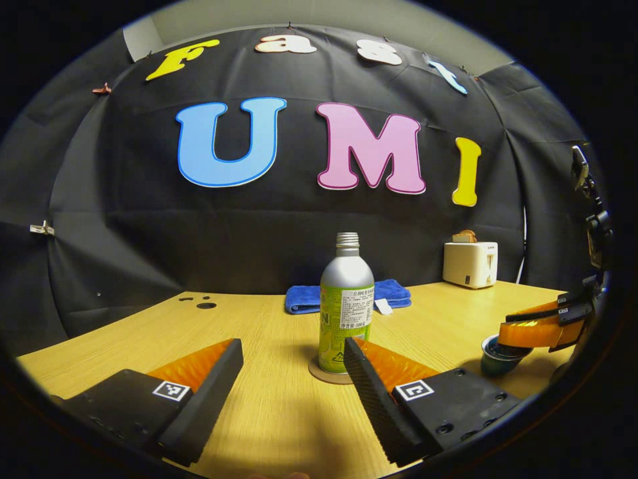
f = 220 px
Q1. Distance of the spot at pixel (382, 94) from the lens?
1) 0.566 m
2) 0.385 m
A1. 1

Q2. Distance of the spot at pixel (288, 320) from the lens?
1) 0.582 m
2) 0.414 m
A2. 2

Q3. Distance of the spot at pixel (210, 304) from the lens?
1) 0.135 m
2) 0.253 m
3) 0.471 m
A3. 3

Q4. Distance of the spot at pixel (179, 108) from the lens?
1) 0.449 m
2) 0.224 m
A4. 1

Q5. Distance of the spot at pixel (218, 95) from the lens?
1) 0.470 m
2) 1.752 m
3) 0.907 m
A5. 1

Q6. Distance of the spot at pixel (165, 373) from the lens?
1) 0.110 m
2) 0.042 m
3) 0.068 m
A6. 3

